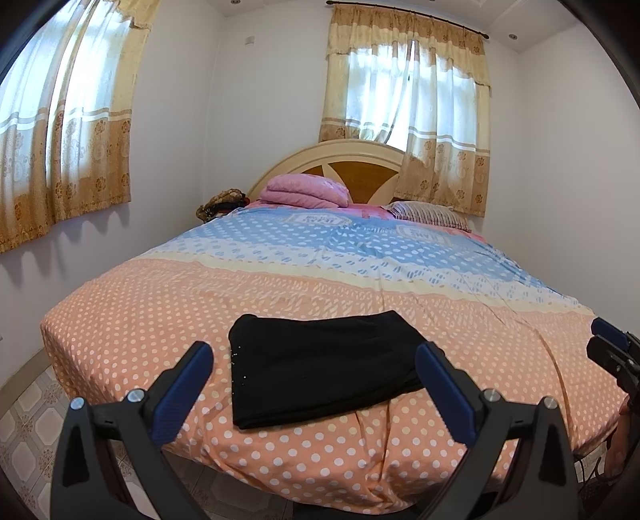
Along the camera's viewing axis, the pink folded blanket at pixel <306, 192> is 156.9 cm out.
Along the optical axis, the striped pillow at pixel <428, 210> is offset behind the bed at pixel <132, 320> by 123.0 cm.
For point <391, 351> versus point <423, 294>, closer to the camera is point <391, 351>.
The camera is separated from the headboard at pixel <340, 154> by 181.0 cm.
